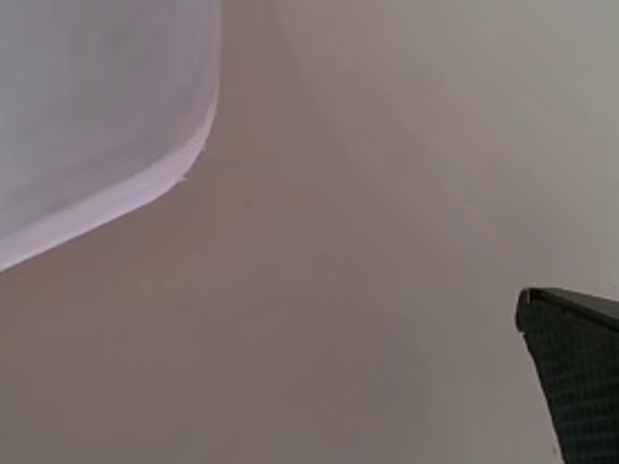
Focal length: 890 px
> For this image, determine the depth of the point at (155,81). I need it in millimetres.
94mm
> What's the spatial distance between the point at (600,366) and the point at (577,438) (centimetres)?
0.9cm
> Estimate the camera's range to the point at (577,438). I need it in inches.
3.7in
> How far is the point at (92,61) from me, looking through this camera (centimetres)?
9.2cm
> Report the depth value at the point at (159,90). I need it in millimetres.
93mm
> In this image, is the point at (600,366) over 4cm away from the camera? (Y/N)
Y
